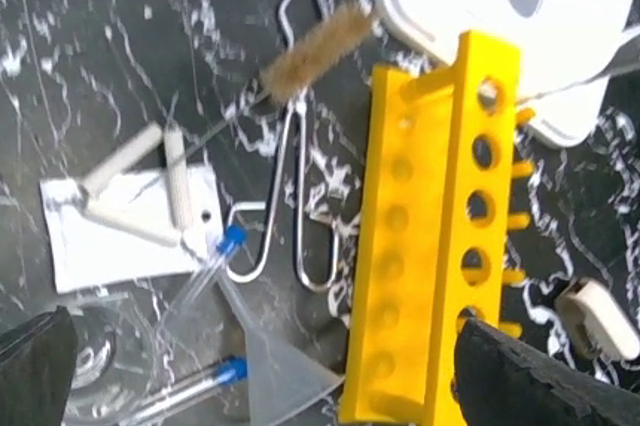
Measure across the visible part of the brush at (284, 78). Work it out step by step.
Real span ≈ 14.7 cm
Endpoints: (185, 161), (365, 12)
Apparent span = √((365 − 185)² + (161 − 12)²) = 234 px
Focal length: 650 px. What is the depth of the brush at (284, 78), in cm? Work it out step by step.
Depth = focal length × real span / apparent span = 650 × 14.7 / 234 = 40.8 cm
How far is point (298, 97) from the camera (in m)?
0.41
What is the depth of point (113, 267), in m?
0.35
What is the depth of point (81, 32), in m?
0.35
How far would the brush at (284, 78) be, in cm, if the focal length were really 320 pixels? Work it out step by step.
Depth = focal length × real span / apparent span = 320 × 14.7 / 234 = 20.1 cm
